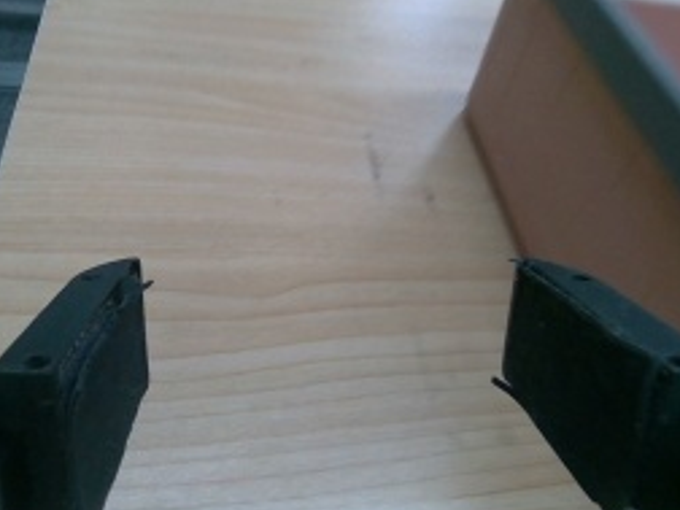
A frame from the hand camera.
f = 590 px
<question>Estimate depth: point (333,362).</question>
<answer>18.7 cm.</answer>
<question>Depth of point (265,425) from the viewer?</question>
<answer>16.9 cm.</answer>
<question>Tell me which of point (532,233) and point (17,263) is more distant from the lens.</question>
<answer>Point (532,233).</answer>
